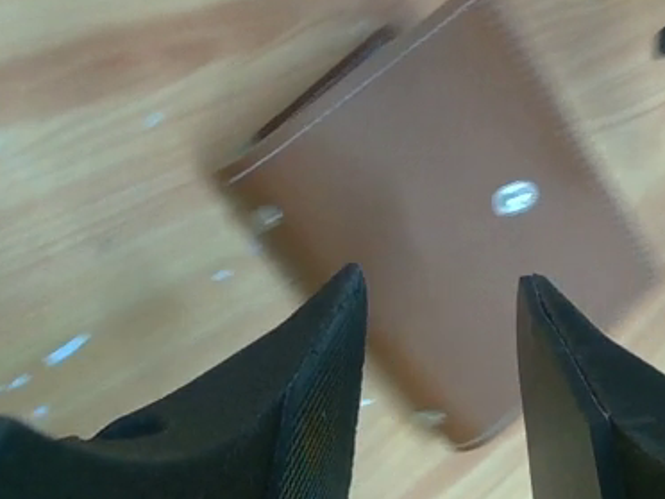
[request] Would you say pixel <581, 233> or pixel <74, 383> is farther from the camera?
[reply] pixel <581, 233>
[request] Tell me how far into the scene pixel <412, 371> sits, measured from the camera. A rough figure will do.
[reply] 21 centimetres
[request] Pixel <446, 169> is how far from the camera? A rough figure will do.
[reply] 19 centimetres
